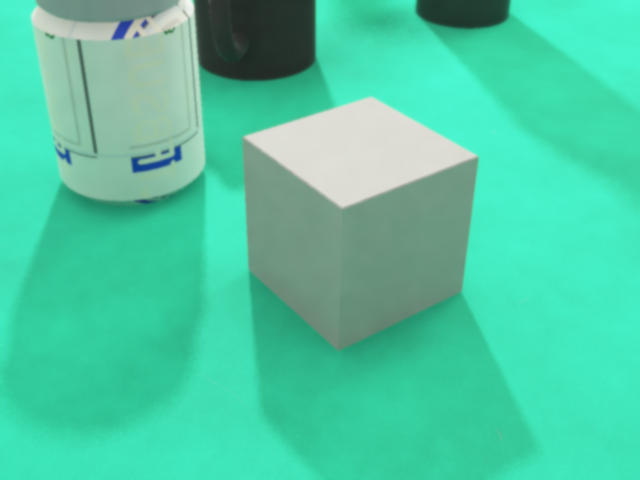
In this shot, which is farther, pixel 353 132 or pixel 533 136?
pixel 533 136

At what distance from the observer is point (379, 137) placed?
0.295 metres

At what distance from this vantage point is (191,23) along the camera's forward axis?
0.340m

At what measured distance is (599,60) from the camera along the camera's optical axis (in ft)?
1.631

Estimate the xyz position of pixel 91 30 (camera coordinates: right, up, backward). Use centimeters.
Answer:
(-8.3, 7.6, -31.7)

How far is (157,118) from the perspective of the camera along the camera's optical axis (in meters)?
0.340

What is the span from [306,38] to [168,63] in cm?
15.4

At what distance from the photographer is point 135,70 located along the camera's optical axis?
32.6cm

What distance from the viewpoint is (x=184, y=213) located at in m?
0.359

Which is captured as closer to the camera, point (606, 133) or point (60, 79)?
point (60, 79)

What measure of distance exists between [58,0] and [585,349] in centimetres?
22.2

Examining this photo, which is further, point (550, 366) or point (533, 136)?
point (533, 136)

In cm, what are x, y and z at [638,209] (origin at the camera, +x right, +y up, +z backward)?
(13.3, 1.3, -36.4)

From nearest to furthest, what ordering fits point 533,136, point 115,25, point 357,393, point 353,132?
1. point 357,393
2. point 353,132
3. point 115,25
4. point 533,136

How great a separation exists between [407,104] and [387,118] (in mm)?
144

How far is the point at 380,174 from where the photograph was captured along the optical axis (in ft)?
0.899

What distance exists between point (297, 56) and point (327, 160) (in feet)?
0.671

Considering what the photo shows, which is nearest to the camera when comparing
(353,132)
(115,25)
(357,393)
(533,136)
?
(357,393)

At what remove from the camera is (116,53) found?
1.050 ft

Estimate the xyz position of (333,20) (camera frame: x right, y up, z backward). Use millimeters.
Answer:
(8, 138, -547)

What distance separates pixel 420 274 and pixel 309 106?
0.566 feet

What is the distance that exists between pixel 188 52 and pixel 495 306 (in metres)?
0.153

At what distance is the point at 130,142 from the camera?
34.1 centimetres
